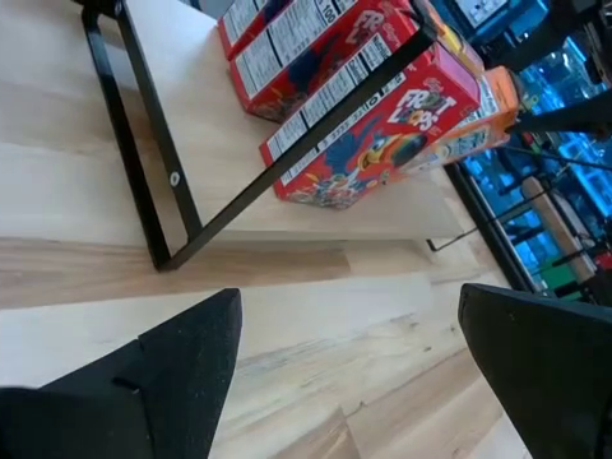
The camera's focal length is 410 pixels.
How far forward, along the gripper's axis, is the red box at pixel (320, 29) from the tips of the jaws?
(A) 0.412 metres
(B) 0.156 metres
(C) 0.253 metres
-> B
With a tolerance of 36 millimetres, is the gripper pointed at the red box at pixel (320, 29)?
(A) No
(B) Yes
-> A
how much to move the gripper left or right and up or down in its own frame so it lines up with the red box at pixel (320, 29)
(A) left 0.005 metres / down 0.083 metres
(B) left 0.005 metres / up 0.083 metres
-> B
